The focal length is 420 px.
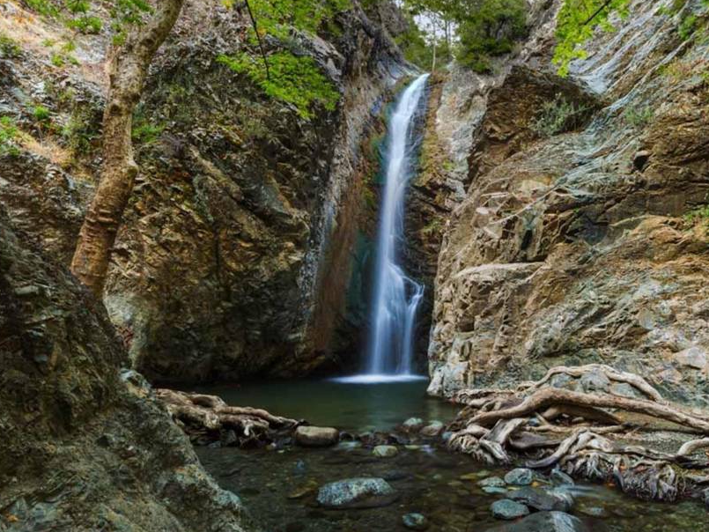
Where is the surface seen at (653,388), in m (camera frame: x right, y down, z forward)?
(4.89, 2.00, 6.78)

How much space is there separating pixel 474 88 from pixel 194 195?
18767mm

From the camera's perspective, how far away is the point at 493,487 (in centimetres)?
480

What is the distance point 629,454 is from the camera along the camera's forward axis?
5133mm

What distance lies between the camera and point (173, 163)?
37.4 feet

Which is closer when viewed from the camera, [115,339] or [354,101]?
[115,339]

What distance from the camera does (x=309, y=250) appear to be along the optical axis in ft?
46.1

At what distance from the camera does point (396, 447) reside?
21.2ft

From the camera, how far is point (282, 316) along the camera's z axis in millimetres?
13671

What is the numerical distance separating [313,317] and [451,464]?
9.67 meters

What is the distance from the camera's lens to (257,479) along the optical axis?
5.19 meters

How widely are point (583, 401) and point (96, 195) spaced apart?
7.21 m

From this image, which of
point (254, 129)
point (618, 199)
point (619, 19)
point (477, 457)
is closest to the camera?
point (477, 457)

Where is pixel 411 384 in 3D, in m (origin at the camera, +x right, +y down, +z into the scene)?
(1.90, 3.91, 13.96)

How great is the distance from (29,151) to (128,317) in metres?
4.21

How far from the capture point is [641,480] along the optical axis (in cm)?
456

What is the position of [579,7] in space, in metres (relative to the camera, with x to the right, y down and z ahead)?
(3.11, -3.56, 5.73)

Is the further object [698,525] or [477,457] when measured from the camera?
[477,457]

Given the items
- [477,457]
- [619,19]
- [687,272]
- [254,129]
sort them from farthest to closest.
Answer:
[619,19], [254,129], [687,272], [477,457]

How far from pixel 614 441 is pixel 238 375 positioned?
35.9 ft

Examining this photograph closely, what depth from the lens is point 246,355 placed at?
44.6ft

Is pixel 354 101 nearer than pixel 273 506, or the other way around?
pixel 273 506

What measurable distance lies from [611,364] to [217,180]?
10589 millimetres
